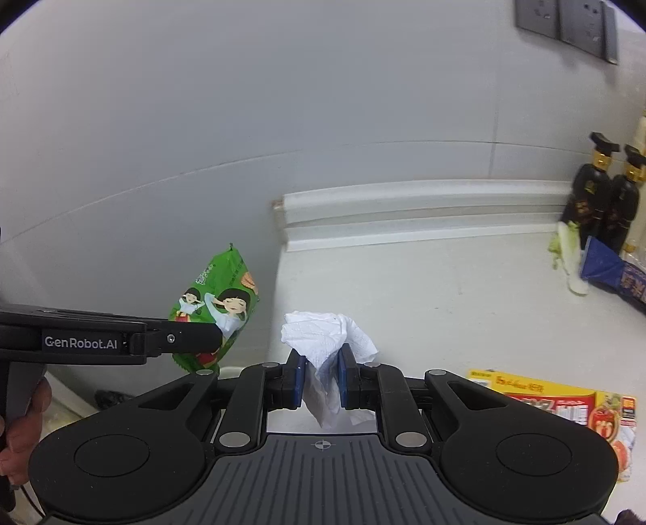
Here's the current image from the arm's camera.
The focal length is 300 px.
How much is the distance from pixel 174,481 to the white counter @ 444,291? No need to be exact.
Answer: Roughly 281mm.
Quick one: the cabbage scrap @ 567,259 or pixel 128,53, which is farther out from the camera?
Answer: The cabbage scrap @ 567,259.
Is the white counter @ 444,291 or is the crumpled white tissue @ 327,343 the farther one from the camera?
Answer: The white counter.
